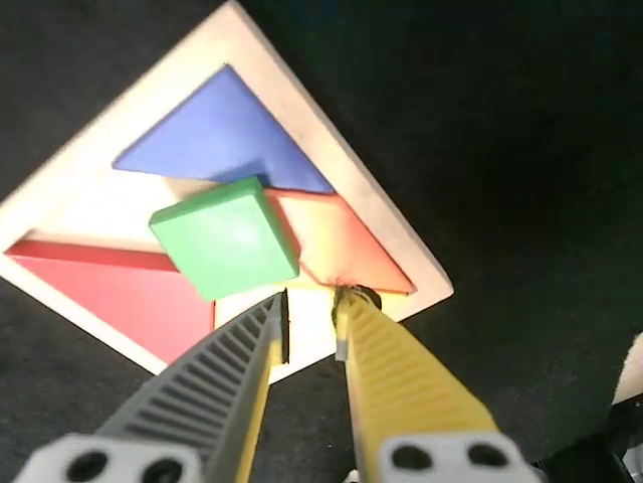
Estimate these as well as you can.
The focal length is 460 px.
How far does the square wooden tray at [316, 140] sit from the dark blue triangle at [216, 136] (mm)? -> 27
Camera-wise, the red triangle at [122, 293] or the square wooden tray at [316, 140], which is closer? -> square wooden tray
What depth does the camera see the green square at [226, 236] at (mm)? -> 135
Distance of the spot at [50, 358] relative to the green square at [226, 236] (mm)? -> 112
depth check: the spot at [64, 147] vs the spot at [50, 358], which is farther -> spot at [50, 358]
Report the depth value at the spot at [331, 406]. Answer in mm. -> 216
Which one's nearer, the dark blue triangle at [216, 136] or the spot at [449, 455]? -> spot at [449, 455]
